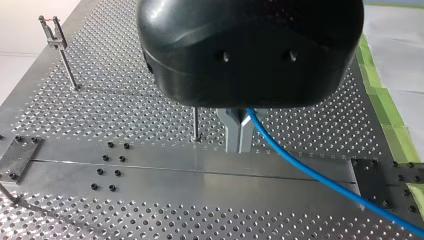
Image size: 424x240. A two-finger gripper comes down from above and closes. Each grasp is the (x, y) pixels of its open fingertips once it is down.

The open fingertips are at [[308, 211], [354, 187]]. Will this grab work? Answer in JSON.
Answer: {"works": true}

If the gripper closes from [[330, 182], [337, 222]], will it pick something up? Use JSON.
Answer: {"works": true}

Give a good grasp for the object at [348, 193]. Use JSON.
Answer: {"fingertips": [[329, 176], [344, 231]]}

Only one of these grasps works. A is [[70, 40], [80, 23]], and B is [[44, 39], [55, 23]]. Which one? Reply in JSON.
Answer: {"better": "B", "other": "misses"}

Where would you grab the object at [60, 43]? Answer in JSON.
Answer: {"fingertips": [[36, 34], [69, 27]]}

